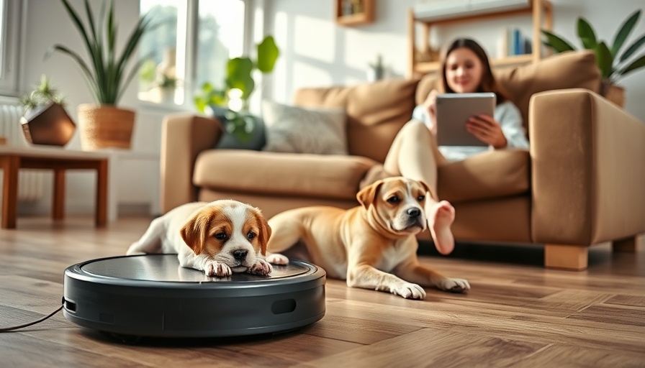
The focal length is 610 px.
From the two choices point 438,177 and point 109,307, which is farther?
point 438,177

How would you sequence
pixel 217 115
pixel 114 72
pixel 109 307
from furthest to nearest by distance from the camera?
pixel 114 72 > pixel 217 115 > pixel 109 307

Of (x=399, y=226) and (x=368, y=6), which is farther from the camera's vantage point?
(x=368, y=6)

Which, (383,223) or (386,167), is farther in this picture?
(386,167)

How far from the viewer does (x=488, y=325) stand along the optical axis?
1.15 metres

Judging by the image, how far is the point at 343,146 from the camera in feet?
10.3

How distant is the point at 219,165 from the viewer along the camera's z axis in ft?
9.16

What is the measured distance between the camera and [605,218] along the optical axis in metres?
2.17

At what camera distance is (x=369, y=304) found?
135 cm

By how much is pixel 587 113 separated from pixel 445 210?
2.38 ft

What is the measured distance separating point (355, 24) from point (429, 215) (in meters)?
3.76

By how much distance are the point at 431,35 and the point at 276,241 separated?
350 cm

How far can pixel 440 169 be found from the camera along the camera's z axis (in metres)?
2.33

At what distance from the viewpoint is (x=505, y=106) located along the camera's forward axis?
8.51 ft

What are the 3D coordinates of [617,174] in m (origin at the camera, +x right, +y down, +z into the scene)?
(1.11, -0.04, 2.29)

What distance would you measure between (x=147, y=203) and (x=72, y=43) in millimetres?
1312

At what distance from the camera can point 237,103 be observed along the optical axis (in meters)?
5.29

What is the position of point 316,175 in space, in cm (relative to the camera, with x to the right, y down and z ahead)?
(-3, -3, 253)

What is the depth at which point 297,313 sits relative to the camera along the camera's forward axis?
102cm

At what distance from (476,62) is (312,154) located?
86 centimetres

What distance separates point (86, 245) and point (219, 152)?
0.72 m

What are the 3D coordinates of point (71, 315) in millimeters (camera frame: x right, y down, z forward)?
(-412, 217, 1004)

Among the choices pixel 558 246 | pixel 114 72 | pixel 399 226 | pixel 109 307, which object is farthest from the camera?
pixel 114 72
